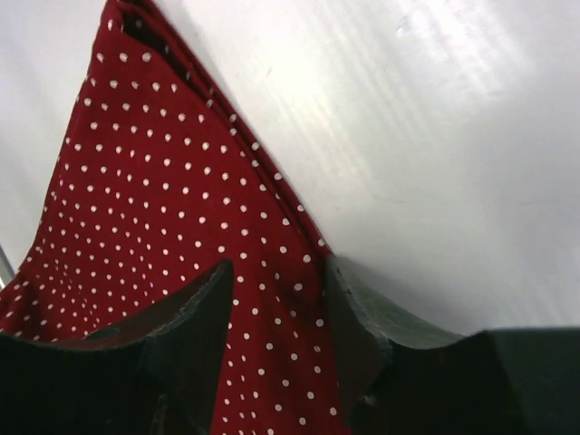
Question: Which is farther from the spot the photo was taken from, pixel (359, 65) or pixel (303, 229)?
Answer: Farther: pixel (303, 229)

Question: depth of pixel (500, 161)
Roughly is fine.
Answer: 11 cm or so.

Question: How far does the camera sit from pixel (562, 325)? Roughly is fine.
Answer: About 11 cm from the camera.

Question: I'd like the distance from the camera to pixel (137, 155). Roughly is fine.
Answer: 18 cm.

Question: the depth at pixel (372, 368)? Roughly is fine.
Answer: 7 cm or so.

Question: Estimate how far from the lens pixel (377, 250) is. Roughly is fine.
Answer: Looks like 14 cm.

